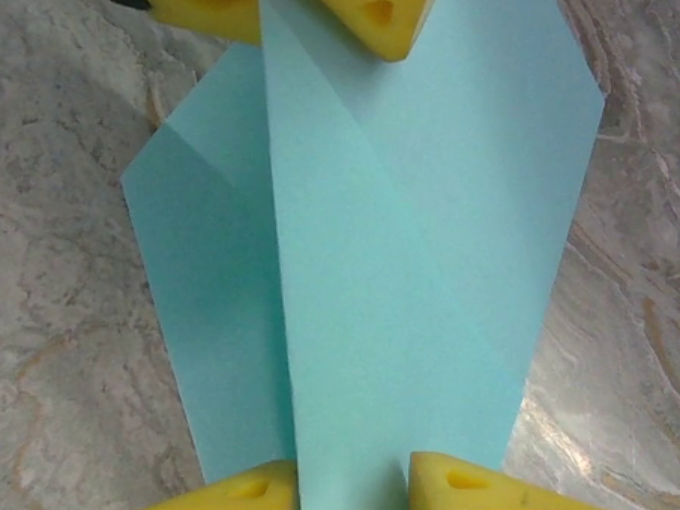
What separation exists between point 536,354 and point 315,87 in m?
0.083

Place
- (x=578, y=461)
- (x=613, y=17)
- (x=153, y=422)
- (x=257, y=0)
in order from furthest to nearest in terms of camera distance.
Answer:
1. (x=613, y=17)
2. (x=578, y=461)
3. (x=153, y=422)
4. (x=257, y=0)

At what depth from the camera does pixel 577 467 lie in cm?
12.7

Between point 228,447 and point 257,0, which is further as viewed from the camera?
point 228,447

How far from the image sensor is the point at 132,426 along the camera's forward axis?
0.105 meters

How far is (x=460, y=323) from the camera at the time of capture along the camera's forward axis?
11.8cm

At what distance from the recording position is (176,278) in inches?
4.63

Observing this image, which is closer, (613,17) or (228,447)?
(228,447)

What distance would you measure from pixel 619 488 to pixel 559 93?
0.103 m

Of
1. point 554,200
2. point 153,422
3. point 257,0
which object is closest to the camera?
point 257,0

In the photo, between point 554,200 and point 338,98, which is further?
point 554,200

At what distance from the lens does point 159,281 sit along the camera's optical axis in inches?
4.58

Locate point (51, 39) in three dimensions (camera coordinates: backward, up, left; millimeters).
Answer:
(-131, 48, 64)

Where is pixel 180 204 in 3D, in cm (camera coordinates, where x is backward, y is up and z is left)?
(-12.4, 1.1, 3.3)

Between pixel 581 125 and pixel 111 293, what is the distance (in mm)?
133

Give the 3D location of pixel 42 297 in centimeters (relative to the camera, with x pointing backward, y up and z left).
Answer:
(-10.9, -0.8, 5.5)

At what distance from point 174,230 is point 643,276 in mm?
121

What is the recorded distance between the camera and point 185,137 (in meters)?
0.131

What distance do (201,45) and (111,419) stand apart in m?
0.089

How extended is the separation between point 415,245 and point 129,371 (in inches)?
2.26

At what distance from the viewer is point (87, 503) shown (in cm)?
9.8

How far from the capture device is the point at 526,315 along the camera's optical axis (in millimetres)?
136

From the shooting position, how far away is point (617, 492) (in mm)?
127
